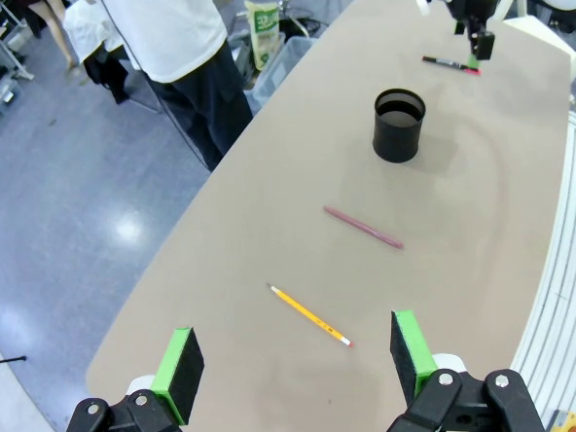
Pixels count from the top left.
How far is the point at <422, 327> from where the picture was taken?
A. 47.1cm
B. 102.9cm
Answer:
A
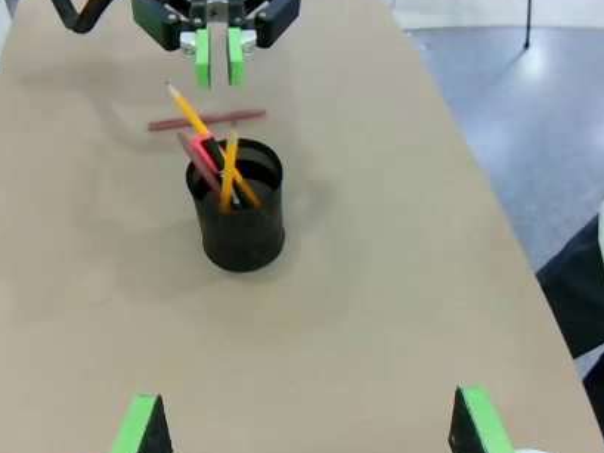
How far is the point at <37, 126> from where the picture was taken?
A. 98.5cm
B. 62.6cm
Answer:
B
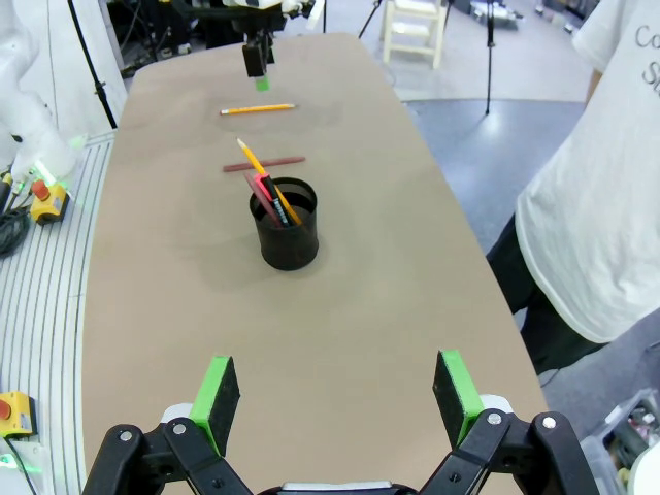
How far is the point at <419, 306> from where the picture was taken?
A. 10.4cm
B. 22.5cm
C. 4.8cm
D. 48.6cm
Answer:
D
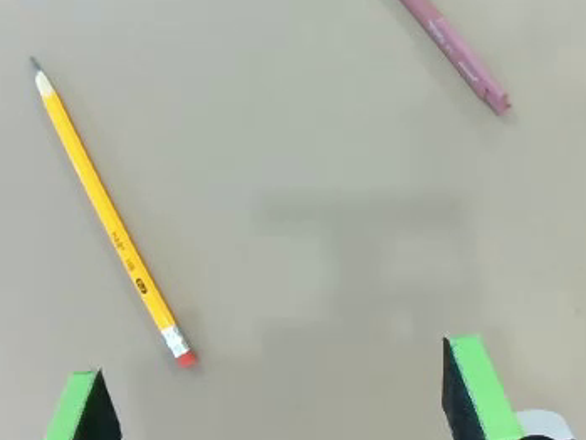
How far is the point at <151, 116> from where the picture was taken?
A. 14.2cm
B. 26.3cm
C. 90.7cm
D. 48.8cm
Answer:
B
